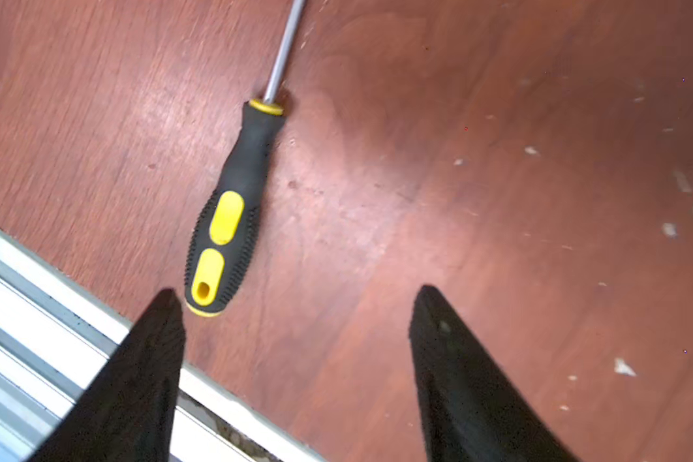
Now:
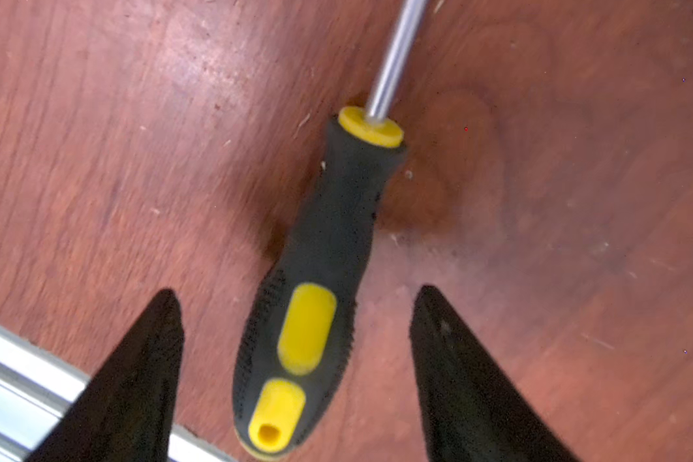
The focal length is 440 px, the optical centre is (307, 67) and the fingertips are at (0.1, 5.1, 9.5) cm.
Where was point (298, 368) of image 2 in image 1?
[220, 241]
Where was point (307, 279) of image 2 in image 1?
[227, 189]
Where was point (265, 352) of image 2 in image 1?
[202, 234]
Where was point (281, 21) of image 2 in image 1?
[223, 54]
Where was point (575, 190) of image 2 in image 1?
[383, 150]
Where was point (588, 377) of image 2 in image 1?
[408, 277]
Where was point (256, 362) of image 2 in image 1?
[197, 243]
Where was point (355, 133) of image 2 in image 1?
[258, 108]
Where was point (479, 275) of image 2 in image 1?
[336, 206]
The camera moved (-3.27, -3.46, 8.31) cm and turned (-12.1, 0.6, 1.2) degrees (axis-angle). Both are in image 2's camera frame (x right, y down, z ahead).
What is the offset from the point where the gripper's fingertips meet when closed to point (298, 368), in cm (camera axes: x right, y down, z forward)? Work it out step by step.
Match in image 1: (220, 241)
Lens distortion: small
With the camera's turn undone = (220, 241) rotated by (12.1, -0.6, -1.2) degrees = (223, 142)
Disparity in y = 142 − 368 = -226 px
Pixels from centre = 142 − 67 = 75 px
Depth = (focal length × move down − pixels from centre × move ahead) ÷ disparity = (440 × (-3.46) − 75 × 8.31) ÷ (-226) = (-1522.4 − 623.25) ÷ (-226) = -2145.65 ÷ (-226) = 9.5 cm
Right of the camera ≈ -0.2 cm
Down from the camera ≈ 6.0 cm
Offset = (right, down, depth) − fingertips = (-0.2, 6.0, 9.5) − (0.1, 5.1, 9.5) = (-0.3, 0.9, 0.0) cm
Between the fingers? yes
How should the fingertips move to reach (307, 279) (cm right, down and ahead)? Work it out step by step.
Match in image 1: (227, 189)
Lens distortion: small
With the camera's turn undone = (227, 189) rotated by (12.1, -0.6, -1.2) degrees = (227, 95)
Disparity in y = 95 − 279 = -184 px
Pixels from centre = 95 − 67 = 28 px
Depth = (focal length × move down − pixels from centre × move ahead) ÷ disparity = (440 × (-3.46) − 28 × 8.31) ÷ (-184) = (-1522.4 − 232.68) ÷ (-184) = -1755.08 ÷ (-184) = 9.5 cm
Right of the camera ≈ 0.0 cm
Down from the camera ≈ 4.3 cm
Offset = (right, down, depth) − fingertips = (0.0, 4.3, 9.5) − (0.1, 5.1, 9.5) = (-0.1, -0.8, 0.0) cm
Between the fingers? yes
